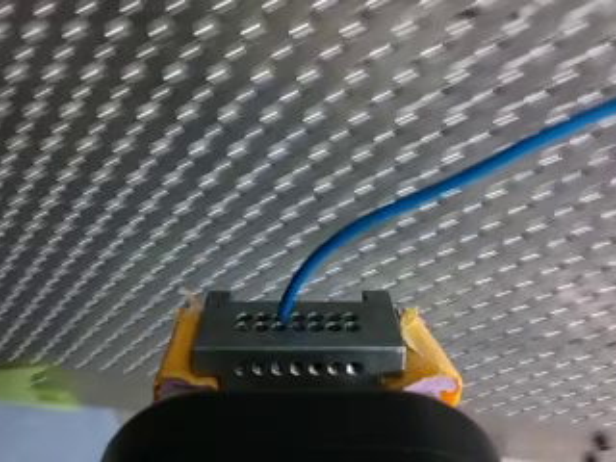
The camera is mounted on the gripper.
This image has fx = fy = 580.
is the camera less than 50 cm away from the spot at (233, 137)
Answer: Yep.
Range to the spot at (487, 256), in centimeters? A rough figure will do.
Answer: 30 cm.
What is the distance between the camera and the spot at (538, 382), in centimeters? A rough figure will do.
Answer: 36 cm.
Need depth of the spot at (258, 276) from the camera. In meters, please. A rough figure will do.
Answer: 0.34 m.
